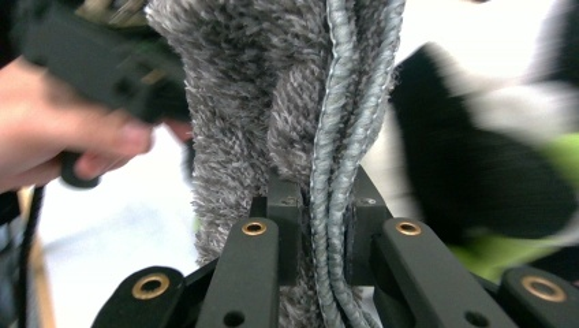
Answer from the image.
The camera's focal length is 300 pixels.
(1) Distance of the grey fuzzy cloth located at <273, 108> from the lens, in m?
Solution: Depth: 0.086 metres.
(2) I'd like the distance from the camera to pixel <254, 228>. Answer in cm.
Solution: It's roughly 7.2 centimetres from the lens.
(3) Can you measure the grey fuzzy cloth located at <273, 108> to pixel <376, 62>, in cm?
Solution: Best guess: 3.0 centimetres.
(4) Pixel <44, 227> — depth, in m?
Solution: Depth: 0.328 metres.
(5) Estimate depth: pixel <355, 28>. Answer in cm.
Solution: That's 7.3 centimetres.
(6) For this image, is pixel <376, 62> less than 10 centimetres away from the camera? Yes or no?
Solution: yes
